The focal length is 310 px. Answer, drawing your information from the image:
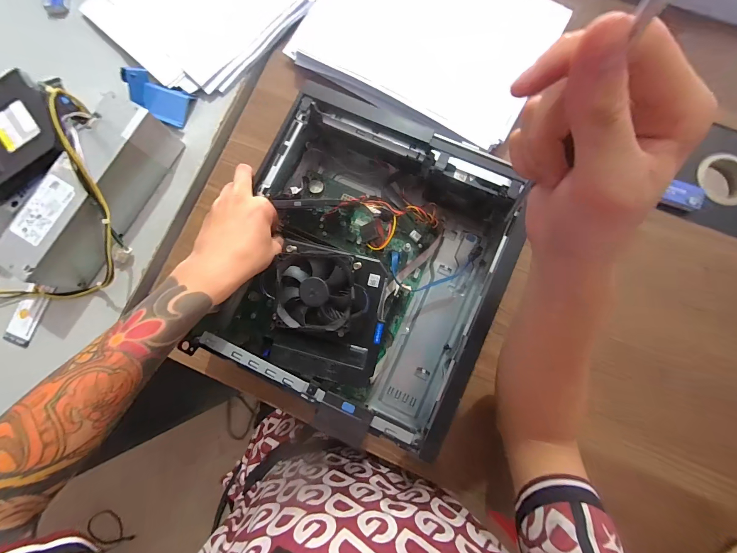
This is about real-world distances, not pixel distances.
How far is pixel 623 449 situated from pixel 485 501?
18.3 centimetres

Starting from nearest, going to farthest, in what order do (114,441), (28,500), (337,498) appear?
1. (28,500)
2. (337,498)
3. (114,441)

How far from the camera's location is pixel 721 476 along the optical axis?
0.380 metres

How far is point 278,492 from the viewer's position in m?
0.337

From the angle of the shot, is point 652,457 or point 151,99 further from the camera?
point 151,99

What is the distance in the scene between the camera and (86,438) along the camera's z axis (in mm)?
231

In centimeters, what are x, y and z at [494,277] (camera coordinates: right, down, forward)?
(12.7, 0.1, 31.2)

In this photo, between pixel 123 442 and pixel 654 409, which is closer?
pixel 654 409

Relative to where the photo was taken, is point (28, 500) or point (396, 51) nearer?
point (28, 500)

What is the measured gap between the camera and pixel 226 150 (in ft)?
1.474

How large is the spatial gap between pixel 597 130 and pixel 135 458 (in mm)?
1679

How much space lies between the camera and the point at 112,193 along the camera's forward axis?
15.24 inches

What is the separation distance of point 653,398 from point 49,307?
2.645 feet

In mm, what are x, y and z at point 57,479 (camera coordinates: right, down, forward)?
(-227, 148, 226)

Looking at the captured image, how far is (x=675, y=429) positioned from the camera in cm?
39.0

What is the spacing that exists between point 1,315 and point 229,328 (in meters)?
0.313

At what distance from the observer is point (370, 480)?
1.131 feet

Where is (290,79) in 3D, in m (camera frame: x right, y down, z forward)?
(-0.114, -0.287, 0.450)

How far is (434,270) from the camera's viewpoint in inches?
15.93

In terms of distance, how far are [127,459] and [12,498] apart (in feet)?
4.442

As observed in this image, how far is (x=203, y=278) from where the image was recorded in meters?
0.275

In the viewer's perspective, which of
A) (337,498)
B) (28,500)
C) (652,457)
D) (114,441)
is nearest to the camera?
(28,500)

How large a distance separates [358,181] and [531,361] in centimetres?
30.6
